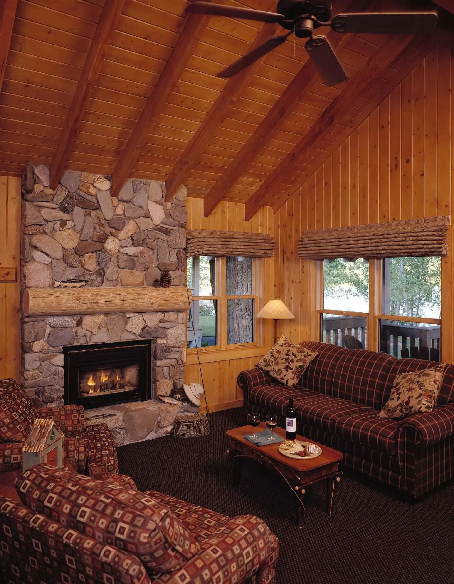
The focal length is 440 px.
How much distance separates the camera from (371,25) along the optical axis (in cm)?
220

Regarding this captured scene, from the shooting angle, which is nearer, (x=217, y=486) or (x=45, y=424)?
(x=45, y=424)

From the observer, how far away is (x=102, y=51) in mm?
3062

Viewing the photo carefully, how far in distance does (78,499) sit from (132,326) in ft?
10.5

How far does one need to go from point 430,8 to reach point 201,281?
3614mm

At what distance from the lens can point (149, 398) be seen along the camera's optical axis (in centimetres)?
496

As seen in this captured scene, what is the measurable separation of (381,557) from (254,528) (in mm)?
1235

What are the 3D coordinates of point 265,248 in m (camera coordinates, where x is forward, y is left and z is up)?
(5.87, -0.52, 0.58)

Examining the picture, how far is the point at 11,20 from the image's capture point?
2771 mm

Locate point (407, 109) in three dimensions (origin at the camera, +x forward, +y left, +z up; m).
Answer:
(4.46, -1.83, 1.85)

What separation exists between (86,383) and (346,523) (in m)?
2.89

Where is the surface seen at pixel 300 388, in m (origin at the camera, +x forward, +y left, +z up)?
(4.88, -0.81, -1.07)

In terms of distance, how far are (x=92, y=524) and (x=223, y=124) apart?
3.85 m

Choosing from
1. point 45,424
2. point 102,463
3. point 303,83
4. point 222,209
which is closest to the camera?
point 45,424

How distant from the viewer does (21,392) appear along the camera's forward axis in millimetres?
3445

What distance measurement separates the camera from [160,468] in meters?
3.91

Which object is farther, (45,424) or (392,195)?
(392,195)

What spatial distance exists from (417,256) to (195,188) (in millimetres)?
2598

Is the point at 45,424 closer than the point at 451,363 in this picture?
Yes

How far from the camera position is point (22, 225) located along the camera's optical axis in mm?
4223

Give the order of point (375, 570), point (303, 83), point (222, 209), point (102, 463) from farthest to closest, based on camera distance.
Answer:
point (222, 209)
point (303, 83)
point (102, 463)
point (375, 570)

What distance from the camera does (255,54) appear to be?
251 centimetres

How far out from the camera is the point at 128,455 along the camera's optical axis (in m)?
4.25
